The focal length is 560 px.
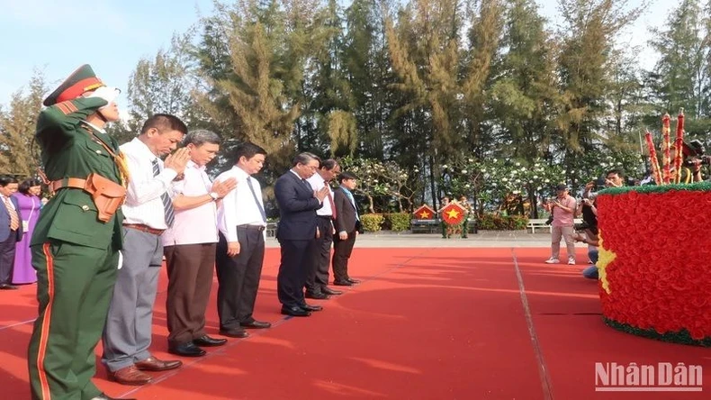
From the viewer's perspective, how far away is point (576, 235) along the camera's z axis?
926 cm

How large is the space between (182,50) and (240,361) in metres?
27.6

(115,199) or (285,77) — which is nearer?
(115,199)

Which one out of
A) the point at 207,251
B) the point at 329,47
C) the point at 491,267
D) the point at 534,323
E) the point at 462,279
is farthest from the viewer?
the point at 329,47

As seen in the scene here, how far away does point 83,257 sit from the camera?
2412 mm

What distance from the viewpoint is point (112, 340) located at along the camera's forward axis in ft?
10.0

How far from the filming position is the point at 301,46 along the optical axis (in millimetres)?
24859

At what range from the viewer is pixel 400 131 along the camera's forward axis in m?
25.6

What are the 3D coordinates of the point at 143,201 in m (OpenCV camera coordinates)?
(-1.08, 0.01, 2.88)

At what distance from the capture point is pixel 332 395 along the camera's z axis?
283 cm

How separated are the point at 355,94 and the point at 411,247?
13722 millimetres

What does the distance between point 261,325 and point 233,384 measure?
4.86 ft

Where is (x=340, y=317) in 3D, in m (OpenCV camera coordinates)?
(-0.13, 1.03, 4.93)

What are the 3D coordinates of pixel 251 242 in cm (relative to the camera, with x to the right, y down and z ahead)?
(-78, 32, 425)

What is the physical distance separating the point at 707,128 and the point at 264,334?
79.7 feet

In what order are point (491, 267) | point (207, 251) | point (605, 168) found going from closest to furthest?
point (207, 251) < point (491, 267) < point (605, 168)

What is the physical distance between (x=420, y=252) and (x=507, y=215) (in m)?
10.1

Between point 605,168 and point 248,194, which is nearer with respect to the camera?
point 248,194

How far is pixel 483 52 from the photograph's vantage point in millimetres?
23141

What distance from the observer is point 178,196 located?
3473mm

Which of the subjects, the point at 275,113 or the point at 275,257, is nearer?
the point at 275,257

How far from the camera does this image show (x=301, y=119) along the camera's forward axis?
27.2 metres

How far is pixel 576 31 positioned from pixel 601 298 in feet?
67.5
